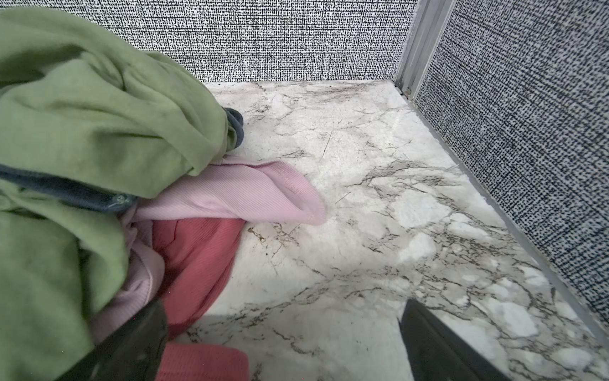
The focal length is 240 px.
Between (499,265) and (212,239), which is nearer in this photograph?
(212,239)

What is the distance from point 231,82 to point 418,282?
359mm

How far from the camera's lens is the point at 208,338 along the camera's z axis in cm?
15.7

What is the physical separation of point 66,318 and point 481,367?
15.4 centimetres

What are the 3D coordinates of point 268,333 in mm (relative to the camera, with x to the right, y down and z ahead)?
(-25, 88, 163)

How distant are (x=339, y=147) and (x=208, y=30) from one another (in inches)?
11.04

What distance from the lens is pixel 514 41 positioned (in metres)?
0.285

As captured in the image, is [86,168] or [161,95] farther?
[161,95]

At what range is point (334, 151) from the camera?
28.9 centimetres

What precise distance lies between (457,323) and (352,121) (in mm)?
236

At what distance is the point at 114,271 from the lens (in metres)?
0.113

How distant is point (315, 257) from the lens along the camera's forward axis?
200 millimetres

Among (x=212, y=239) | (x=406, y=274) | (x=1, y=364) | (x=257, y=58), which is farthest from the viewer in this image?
(x=257, y=58)

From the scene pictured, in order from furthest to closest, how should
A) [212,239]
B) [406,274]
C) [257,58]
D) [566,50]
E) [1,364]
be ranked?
[257,58] > [566,50] > [406,274] > [212,239] > [1,364]

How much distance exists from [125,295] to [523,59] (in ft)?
1.363

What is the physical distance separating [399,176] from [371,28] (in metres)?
0.274

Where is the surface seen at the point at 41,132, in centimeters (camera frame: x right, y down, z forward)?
(-10.5, -2.2, 8.6)

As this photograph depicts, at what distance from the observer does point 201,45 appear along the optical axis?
370mm

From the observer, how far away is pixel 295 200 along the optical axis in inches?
8.56

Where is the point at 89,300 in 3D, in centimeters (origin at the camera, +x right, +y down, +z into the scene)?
(-10.4, 5.0, 11.1)

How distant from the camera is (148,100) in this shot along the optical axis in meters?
0.113

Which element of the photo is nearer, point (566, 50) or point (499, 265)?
point (499, 265)

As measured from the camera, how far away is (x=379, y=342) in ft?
0.548
